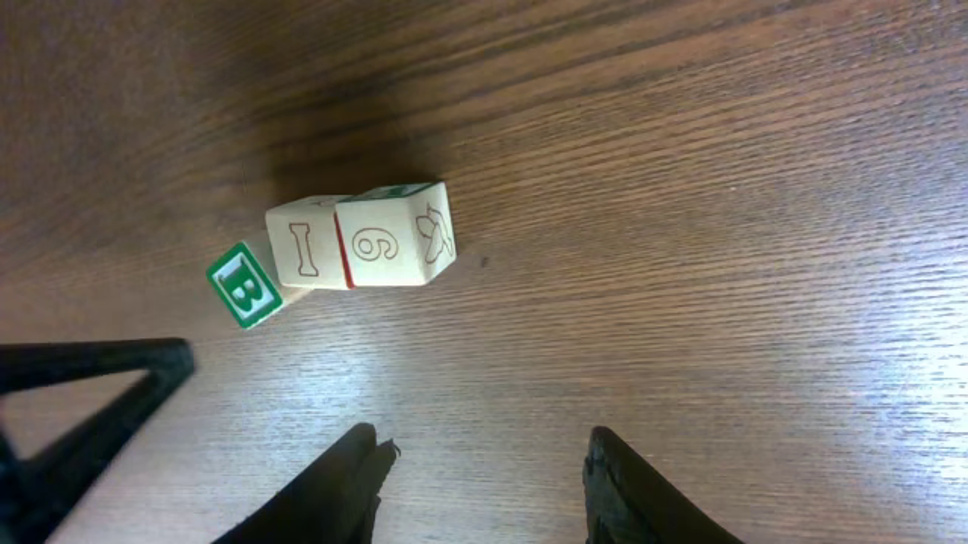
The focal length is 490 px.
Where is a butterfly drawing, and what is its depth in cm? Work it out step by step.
Pixel: (431, 225)
Edges: (427, 205), (439, 253)
Apparent size = √((439 - 427)² + (253 - 205)²) = 49 px
True size ≈ 1.8 cm
Depth = focal length · true size / apparent size = 490 · 1.8 / 49 = 18.0 cm
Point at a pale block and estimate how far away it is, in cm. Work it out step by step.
Pixel: (395, 218)
Edges: (343, 245), (451, 228)
Apparent size = √((451 - 343)² + (245 - 228)²) = 109 px
True size ≈ 3.8 cm
Depth = focal length · true size / apparent size = 490 · 3.8 / 109 = 17.1 cm
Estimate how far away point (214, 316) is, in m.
0.252
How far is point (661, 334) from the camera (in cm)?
17.4
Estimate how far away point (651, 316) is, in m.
0.173
